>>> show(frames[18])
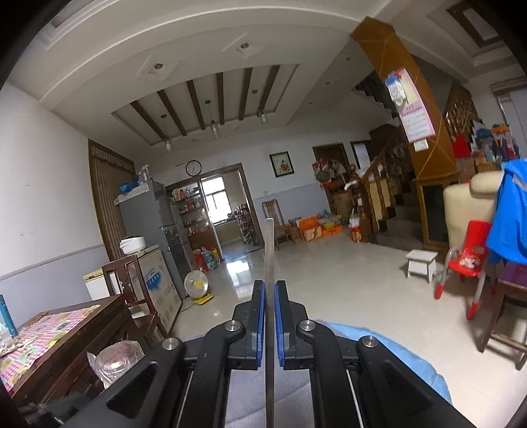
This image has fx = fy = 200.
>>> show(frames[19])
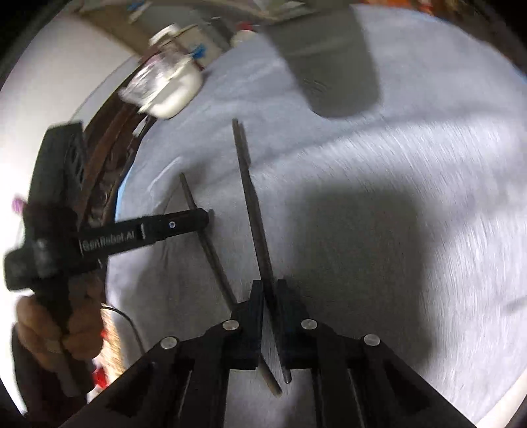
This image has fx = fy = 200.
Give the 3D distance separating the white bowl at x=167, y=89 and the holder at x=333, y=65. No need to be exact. The vector from the white bowl at x=167, y=89 to the holder at x=333, y=65 has a length of 0.4 m.
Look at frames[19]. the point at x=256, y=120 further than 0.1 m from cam yes
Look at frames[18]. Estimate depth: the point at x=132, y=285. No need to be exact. The estimated depth of the point at x=132, y=285 from the camera is 1.3 m.
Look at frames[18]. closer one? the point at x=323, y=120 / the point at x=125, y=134 Comparing how far the point at x=323, y=120 and the point at x=125, y=134 are from the camera, the nearer is the point at x=125, y=134.
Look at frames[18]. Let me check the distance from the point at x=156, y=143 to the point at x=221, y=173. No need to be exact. The 3D distance between the point at x=156, y=143 and the point at x=221, y=173 comes to 1.6 m.
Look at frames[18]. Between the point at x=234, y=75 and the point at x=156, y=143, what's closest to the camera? Between the point at x=234, y=75 and the point at x=156, y=143, the one closer to the camera is the point at x=234, y=75.
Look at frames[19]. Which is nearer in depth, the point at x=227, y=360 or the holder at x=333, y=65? Between the point at x=227, y=360 and the holder at x=333, y=65, the one that comes first in depth is the point at x=227, y=360.
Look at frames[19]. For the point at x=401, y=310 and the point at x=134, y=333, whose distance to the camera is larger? Measured from the camera, the farther of the point at x=401, y=310 and the point at x=134, y=333 is the point at x=134, y=333.
